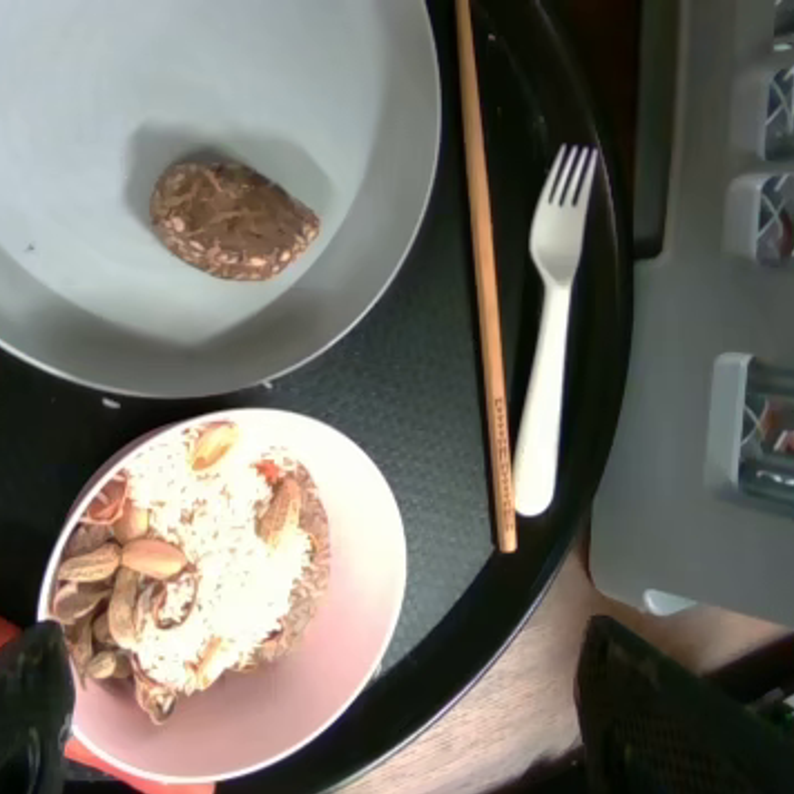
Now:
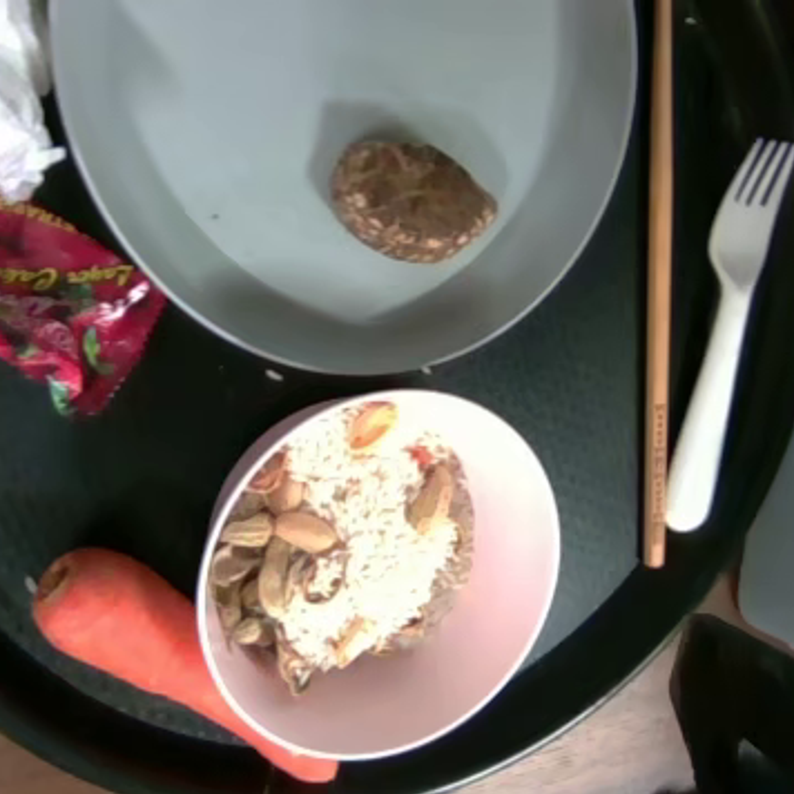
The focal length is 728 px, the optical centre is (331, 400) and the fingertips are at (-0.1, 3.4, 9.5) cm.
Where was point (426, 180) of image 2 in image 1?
[242, 201]
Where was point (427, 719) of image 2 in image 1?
[297, 726]
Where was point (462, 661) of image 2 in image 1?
[326, 666]
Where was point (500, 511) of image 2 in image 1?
[350, 518]
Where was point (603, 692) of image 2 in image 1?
[471, 676]
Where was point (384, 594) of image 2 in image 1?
[240, 611]
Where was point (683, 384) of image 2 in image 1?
[518, 380]
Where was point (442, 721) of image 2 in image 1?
[312, 726]
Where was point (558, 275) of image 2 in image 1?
[385, 284]
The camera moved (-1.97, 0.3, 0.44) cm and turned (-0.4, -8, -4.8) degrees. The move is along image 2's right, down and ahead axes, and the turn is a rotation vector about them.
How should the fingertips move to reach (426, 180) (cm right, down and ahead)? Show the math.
In image 1: (242, 201)
Lens distortion: small
Without the rotation = (242, 201) rotated by (0.4, 8, 4.8) degrees = (361, 194)
Disparity in x = 361 - 426 = -65 px
Pixels from centre = 361 - 331 = 30 px
Depth = (focal length × move right - pixels from centre × move ahead) / disparity = (728 × (-1.97) - 30 × 0.44) / (-65) = (-1434.16 - 13.2) / (-65) = -1447.36 / (-65) = 22.3 cm
Right of the camera = (x - centre x) × depth / focal length = (426 - 331) × 22.3 / 728 = 2.9 cm
Down from the camera = (y - centre y) × depth / focal length = (180 - 400) × 22.3 / 728 = -6.7 cm
Offset = (right, down, depth) - fingertips = (2.9, -6.7, 22.3) - (-0.1, 3.4, 9.5) = (3.0, -10.1, 12.8) cm
Would closing now pinch that exact spot? no
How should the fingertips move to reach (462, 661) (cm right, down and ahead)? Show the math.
In image 1: (326, 666)
Lens distortion: small
Without the rotation = (326, 666) rotated by (0.4, 8, 4.8) degrees = (406, 665)
Disparity in x = 406 - 462 = -56 px
Pixels from centre = 406 - 331 = 75 px
Depth = (focal length × move right - pixels from centre × move ahead) / disparity = (728 × (-1.97) - 75 × 0.44) / (-56) = (-1434.16 - 33) / (-56) = -1467.16 / (-56) = 26.2 cm
Right of the camera = (x - centre x) × depth / focal length = (462 - 331) × 26.2 / 728 = 4.7 cm
Down from the camera = (y - centre y) × depth / focal length = (661 - 400) × 26.2 / 728 = 9.4 cm
Offset = (right, down, depth) - fingertips = (4.7, 9.4, 26.2) - (-0.1, 3.4, 9.5) = (4.8, 6.0, 16.7) cm
Would closing now pinch that exact spot? no
